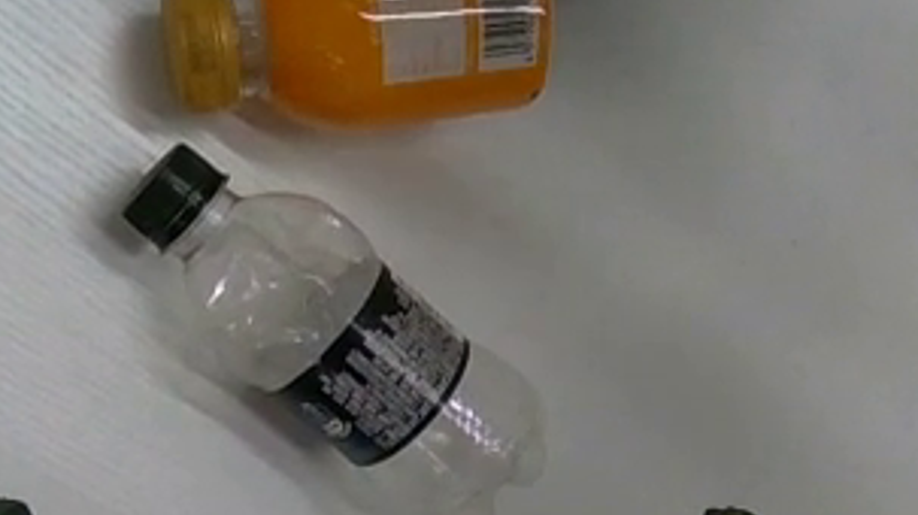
I need the length of the bottle at x=307, y=316.
Answer:
approximately 14.8cm
How wide must the gripper open to fit around the bottle at x=307, y=316?
Answer:
approximately 5.0cm
distance from camera to the bottle at x=307, y=316?
Answer:
approximately 35.7cm
